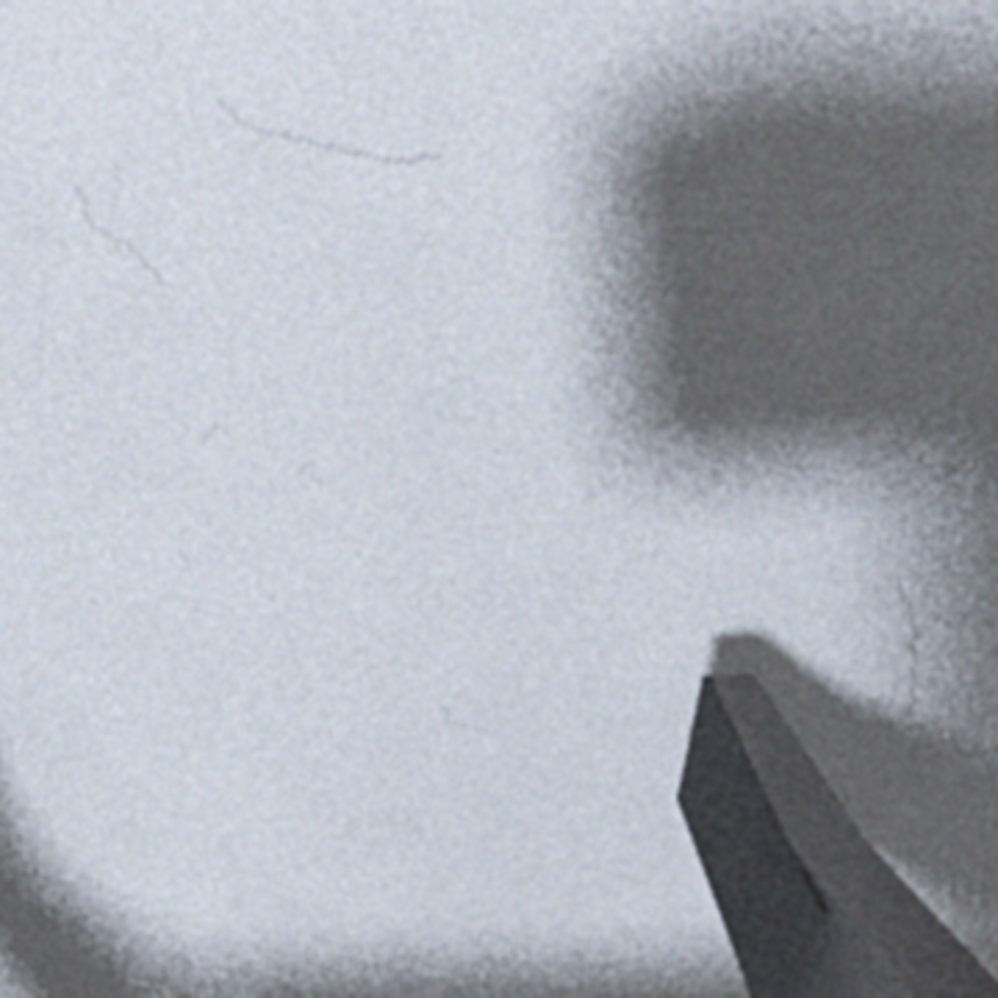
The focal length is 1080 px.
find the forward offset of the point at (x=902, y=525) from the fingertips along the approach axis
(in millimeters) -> 16 mm
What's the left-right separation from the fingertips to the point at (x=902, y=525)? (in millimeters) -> 73 mm to the right
